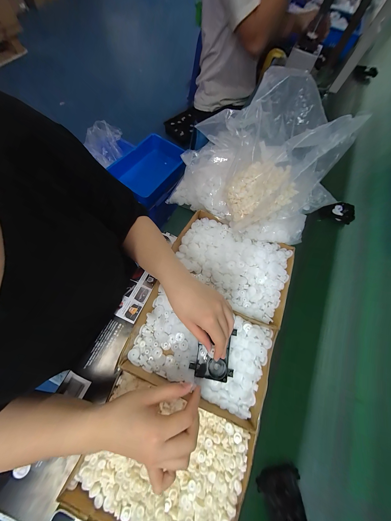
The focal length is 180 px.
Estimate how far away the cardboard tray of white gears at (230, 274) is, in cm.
42.6
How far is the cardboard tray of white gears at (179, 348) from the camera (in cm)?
34.3
